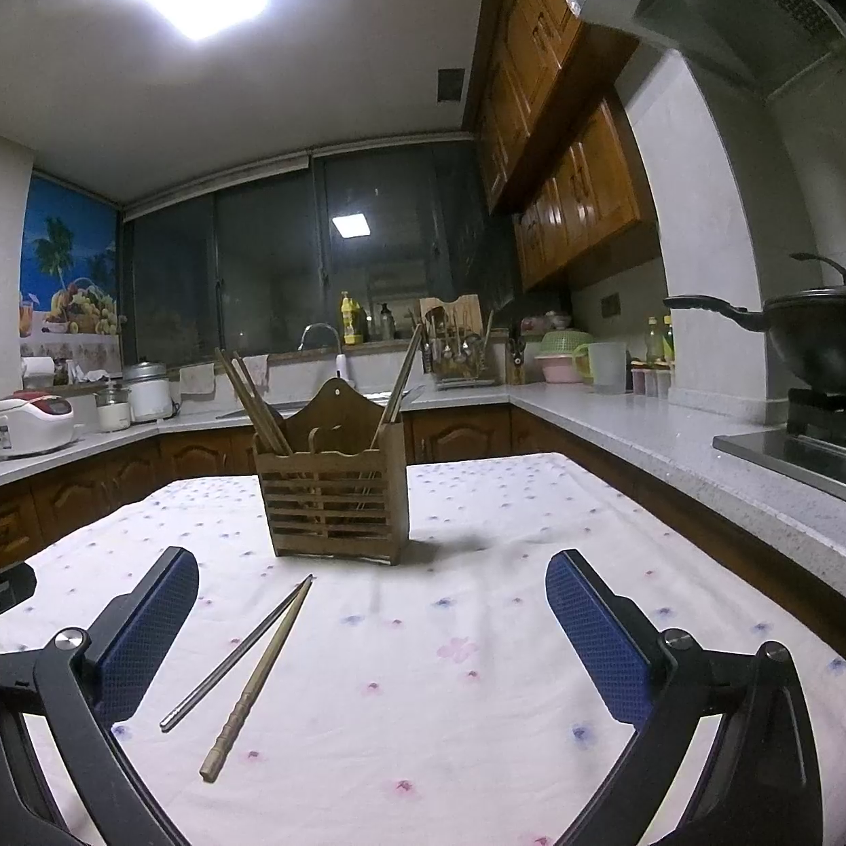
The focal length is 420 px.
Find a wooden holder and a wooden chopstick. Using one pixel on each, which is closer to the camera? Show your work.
Wooden holder: at (332, 504), depth ~ 39.1 cm
Wooden chopstick: at (211, 767), depth ~ 14.6 cm
Depths: 14.6 < 39.1
Closer: wooden chopstick
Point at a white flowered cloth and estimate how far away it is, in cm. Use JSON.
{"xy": [426, 703], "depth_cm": 19.4}
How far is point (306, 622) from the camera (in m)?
0.29
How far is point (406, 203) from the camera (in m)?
2.15
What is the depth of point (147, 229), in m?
2.30
